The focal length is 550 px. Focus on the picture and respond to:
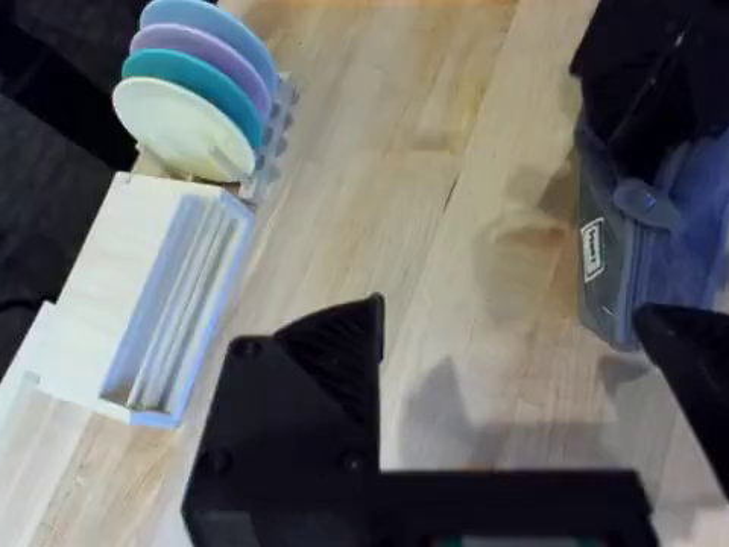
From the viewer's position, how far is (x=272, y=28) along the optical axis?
0.557 metres

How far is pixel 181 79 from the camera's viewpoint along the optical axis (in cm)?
41.3

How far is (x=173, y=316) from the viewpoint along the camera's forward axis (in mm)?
443

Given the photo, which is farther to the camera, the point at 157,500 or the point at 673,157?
the point at 157,500

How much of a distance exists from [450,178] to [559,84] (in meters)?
0.113

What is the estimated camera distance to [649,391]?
334 mm

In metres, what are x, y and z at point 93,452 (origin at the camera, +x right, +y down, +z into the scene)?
(-0.218, 0.144, 0.452)

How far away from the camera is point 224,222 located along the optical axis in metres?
0.460

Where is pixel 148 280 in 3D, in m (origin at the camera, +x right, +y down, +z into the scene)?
(-0.165, 0.005, 0.429)

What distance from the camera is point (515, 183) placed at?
412 mm

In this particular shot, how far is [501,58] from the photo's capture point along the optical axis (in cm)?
45.5

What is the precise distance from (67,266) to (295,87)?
1.553m

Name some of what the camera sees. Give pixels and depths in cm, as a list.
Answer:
- white slatted box [152,310]: 43.1 cm
- bag [662,249]: 29.0 cm

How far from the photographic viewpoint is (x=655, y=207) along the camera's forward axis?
0.278 m

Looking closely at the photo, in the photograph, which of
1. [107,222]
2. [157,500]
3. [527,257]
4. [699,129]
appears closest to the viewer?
[699,129]

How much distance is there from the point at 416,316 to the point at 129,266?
0.227 meters

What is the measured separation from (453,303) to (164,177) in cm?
27.7

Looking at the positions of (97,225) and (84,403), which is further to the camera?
(97,225)
